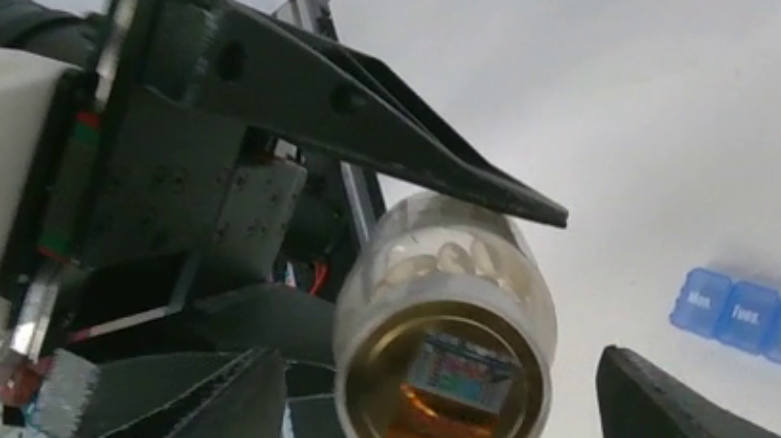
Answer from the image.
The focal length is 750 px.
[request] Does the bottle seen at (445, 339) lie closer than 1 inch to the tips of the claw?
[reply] yes
